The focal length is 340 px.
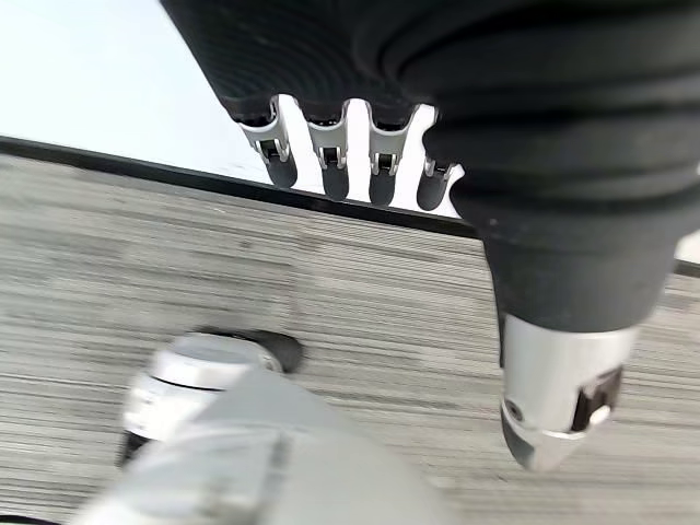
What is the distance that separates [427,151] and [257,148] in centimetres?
10.0

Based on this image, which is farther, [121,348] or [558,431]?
[121,348]

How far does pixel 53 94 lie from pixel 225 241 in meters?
0.313

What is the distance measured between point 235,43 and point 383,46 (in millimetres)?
29

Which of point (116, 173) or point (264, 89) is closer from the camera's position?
point (264, 89)

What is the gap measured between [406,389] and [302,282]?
10.36 inches

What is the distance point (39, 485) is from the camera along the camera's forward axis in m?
0.464

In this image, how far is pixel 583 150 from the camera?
4.9 centimetres

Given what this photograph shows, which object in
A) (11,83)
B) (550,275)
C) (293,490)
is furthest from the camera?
(11,83)

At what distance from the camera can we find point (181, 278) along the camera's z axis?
554 millimetres

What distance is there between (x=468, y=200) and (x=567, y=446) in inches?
2.63

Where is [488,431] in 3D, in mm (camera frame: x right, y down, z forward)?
(236, 272, 628)

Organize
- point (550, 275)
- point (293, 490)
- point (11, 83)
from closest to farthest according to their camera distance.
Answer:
1. point (550, 275)
2. point (293, 490)
3. point (11, 83)

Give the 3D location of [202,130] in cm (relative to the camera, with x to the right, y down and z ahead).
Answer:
(-24.2, -23.5, 53.9)

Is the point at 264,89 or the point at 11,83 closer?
the point at 264,89

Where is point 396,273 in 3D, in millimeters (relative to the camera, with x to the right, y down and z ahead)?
(72, -14, 645)

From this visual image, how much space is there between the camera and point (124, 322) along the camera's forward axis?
0.524 metres

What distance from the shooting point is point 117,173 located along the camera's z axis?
59.0 cm

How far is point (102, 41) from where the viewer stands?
1.440 feet

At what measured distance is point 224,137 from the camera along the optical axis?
0.547 m

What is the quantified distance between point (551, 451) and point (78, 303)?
0.634 meters

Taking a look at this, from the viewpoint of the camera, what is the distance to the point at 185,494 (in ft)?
0.444

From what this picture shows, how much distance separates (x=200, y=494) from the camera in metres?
0.136
